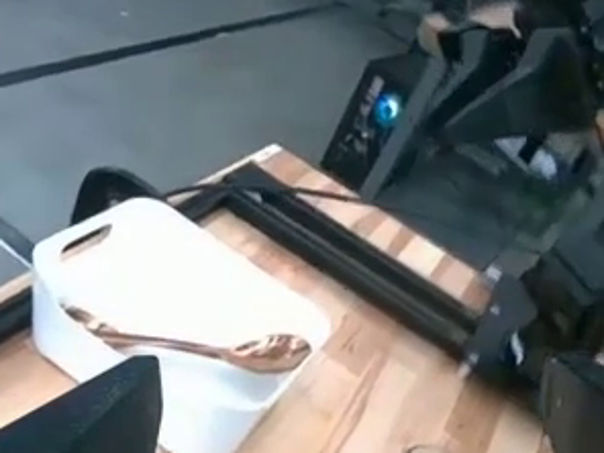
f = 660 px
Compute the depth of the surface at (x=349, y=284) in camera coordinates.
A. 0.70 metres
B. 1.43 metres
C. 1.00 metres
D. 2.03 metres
A
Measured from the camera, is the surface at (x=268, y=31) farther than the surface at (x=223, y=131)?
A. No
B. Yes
B
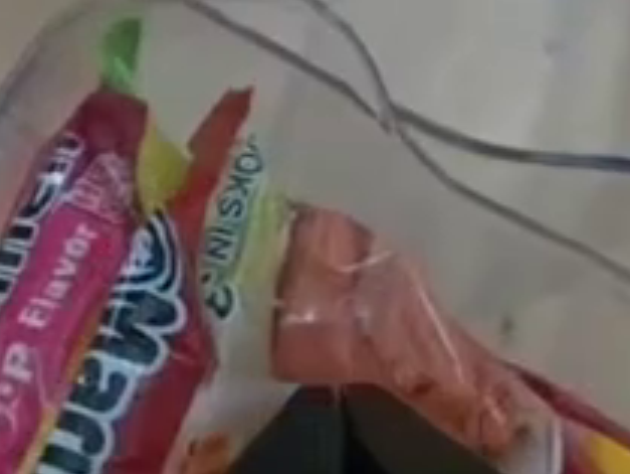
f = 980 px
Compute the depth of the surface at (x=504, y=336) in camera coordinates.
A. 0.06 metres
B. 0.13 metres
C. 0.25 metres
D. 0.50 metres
C
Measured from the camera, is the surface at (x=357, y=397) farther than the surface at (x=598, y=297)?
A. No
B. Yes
A
